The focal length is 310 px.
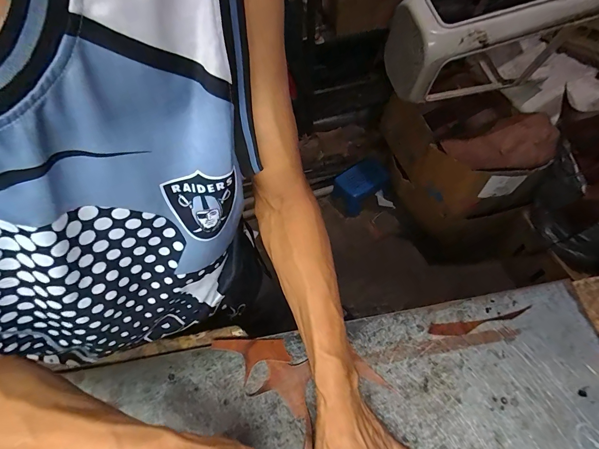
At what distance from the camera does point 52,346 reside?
0.30 meters

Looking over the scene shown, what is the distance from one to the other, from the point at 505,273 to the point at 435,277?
274 millimetres

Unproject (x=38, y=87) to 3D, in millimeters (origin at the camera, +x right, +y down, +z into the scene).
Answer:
(-128, -67, 154)

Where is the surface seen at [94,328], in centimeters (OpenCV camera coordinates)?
(-18.6, 9.4, 28.4)

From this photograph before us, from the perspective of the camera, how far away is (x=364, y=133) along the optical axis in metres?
1.78

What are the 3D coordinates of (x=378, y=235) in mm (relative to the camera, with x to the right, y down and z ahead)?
(421, 57, 1677)

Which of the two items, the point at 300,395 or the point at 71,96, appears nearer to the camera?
the point at 71,96

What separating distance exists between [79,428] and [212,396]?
6.20 inches

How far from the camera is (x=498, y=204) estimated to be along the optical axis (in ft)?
4.48

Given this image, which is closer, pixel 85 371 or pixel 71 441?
pixel 71 441

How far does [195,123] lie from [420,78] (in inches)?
44.09

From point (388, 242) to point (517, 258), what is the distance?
552mm

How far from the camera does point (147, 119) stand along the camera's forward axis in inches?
7.96

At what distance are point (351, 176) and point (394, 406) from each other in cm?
150.0

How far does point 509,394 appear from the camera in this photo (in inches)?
15.21

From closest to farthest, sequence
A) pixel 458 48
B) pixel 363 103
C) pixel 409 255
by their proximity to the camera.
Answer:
1. pixel 458 48
2. pixel 409 255
3. pixel 363 103

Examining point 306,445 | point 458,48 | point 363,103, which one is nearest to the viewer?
point 306,445

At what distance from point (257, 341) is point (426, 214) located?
4.296 ft

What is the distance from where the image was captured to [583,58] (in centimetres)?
125.8

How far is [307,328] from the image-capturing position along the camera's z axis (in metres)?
0.35

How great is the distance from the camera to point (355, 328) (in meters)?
0.43

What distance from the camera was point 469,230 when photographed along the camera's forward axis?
144.7 centimetres

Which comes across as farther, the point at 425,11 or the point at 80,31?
the point at 425,11
